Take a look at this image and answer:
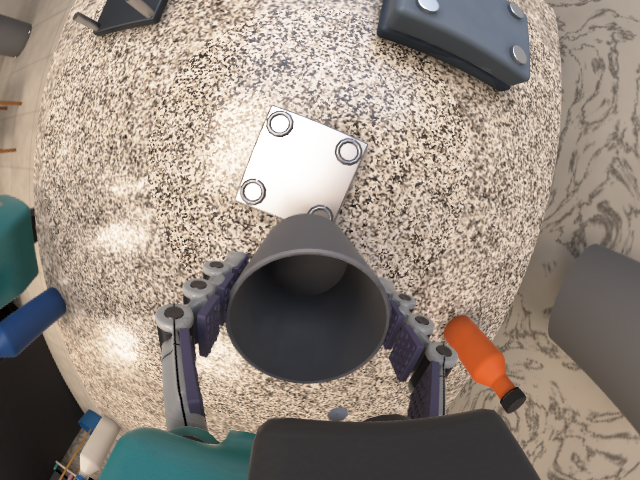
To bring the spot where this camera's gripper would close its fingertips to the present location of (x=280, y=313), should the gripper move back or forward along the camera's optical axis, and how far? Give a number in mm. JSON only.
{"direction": "forward", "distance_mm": 38}

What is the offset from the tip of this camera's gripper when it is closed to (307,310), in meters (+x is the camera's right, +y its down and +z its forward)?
(-0.004, 0.027, 0.053)

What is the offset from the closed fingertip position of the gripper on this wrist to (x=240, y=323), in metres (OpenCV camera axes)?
(-0.039, 0.016, -0.015)

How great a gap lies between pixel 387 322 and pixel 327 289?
0.10 m

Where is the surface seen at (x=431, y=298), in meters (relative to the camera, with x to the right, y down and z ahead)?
(0.182, 0.096, 0.377)

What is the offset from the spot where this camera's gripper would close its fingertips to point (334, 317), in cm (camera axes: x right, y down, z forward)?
(1.7, 2.7, 3.5)

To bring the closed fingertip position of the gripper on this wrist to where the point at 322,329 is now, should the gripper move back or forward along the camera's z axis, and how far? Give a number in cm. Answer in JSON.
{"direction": "forward", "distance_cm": 2.8}

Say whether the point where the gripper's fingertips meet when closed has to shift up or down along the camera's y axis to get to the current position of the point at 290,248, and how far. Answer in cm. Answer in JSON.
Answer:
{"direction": "up", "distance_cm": 2.7}

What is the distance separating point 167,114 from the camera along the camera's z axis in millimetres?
276

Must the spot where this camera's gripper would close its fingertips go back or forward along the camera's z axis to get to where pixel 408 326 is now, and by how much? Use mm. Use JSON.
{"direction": "back", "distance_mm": 39}

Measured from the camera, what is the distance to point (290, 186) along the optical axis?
0.989ft

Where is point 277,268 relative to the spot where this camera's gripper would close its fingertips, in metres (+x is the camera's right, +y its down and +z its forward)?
(-0.030, -0.006, 0.066)

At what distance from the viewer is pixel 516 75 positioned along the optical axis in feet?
0.70

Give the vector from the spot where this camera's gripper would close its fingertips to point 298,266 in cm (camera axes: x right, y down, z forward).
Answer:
(-1.2, -0.8, 6.7)

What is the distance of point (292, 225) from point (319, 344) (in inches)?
3.21

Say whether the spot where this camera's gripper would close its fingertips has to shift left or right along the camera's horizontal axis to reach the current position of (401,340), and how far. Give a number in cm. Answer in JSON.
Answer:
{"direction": "right", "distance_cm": 4.4}

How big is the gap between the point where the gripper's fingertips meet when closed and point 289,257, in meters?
0.07

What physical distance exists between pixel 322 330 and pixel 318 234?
0.08 meters

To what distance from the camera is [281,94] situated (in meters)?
0.28

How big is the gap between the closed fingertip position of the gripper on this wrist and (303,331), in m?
0.04
